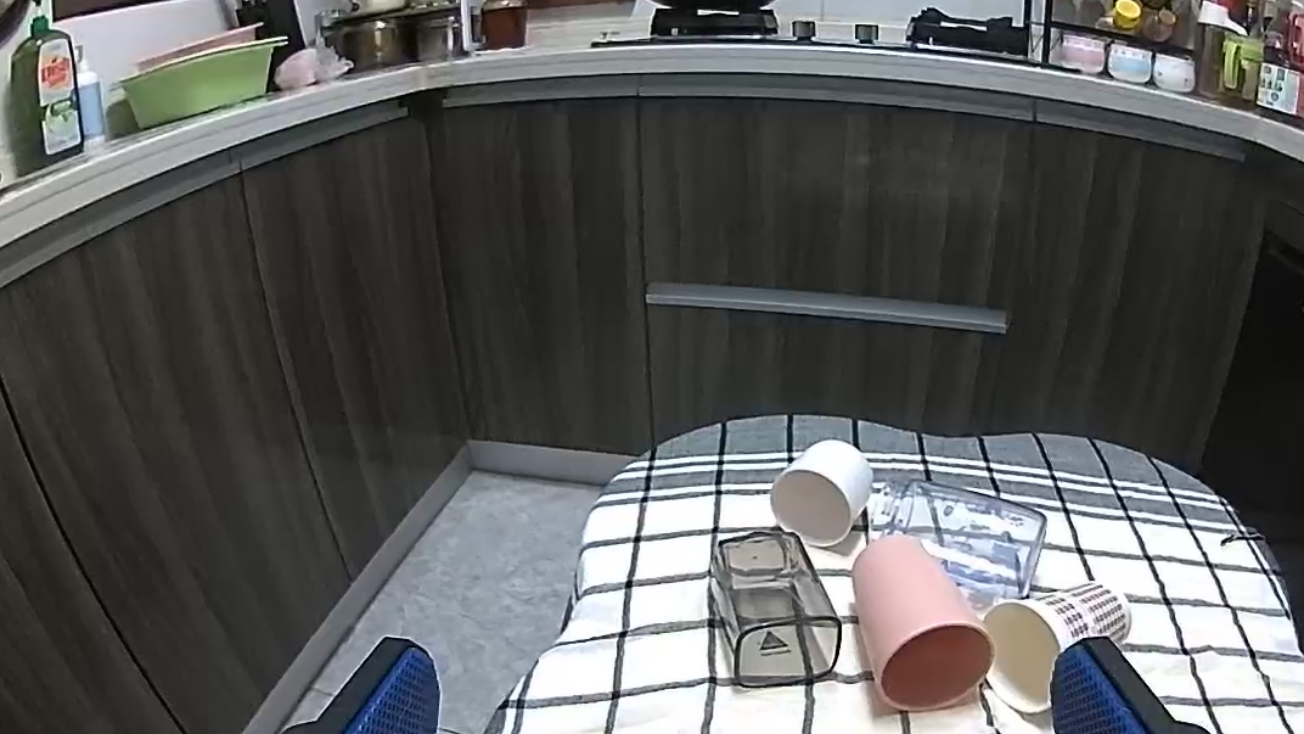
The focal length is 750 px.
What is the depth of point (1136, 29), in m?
1.145
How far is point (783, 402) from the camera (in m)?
1.292
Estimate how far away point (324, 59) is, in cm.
124.4
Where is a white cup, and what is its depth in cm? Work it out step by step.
Pixel: (824, 487)
Edges: (788, 466), (859, 515)
Span in the image = √((859 - 788)² + (515 - 466)²) = 86 px
Real span ≈ 6.5 cm
Distance = focal length × real span / span in the image = 750 × 6.5 / 86 = 56.7 cm
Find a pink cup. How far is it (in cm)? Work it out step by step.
Pixel: (932, 651)
Edges: (861, 638), (968, 606)
Span in the image = √((968 - 861)² + (638 - 606)²) = 112 px
Real span ≈ 6.8 cm
Distance = focal length × real span / span in the image = 750 × 6.8 / 112 = 45.5 cm
